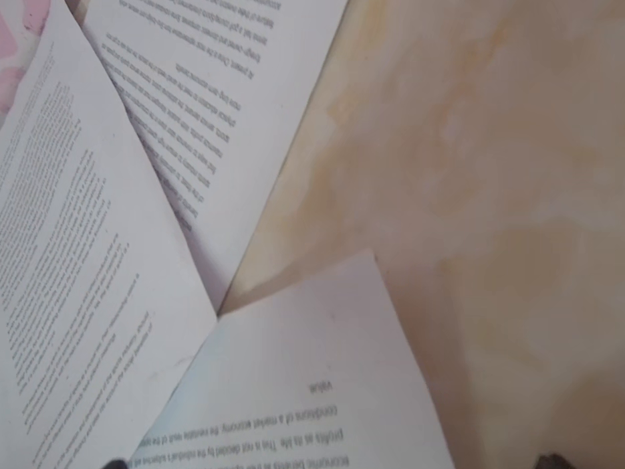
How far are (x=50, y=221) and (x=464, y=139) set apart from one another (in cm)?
26.9

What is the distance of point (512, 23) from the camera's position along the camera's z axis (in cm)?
11.2

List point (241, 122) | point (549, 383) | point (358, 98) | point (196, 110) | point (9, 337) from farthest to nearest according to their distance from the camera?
point (9, 337)
point (196, 110)
point (241, 122)
point (358, 98)
point (549, 383)

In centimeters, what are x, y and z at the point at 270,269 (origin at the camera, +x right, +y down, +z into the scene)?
(-1.4, 1.1, 15.9)

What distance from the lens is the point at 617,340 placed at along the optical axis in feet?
0.297

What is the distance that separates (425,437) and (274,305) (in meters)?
0.064

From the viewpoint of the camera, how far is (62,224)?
276 mm

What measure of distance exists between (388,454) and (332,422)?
0.020 m

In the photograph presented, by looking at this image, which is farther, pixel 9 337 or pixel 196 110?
pixel 9 337

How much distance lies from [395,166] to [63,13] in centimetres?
28.3

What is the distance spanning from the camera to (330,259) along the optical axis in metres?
0.142

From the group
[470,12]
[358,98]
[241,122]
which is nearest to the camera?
[470,12]

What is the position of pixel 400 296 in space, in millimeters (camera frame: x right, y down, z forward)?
(25, 16, 125)

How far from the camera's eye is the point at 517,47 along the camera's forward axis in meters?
0.110

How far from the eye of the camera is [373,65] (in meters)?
0.139

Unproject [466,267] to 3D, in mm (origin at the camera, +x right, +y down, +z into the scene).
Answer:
(40, 8, 113)

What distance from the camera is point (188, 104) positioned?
0.204m

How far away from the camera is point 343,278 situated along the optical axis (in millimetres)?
138

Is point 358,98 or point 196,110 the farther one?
point 196,110

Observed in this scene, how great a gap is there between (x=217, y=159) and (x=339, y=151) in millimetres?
63

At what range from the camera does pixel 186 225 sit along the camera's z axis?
19.4 centimetres

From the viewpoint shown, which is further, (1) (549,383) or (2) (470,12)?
(2) (470,12)

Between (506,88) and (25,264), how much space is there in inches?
12.52
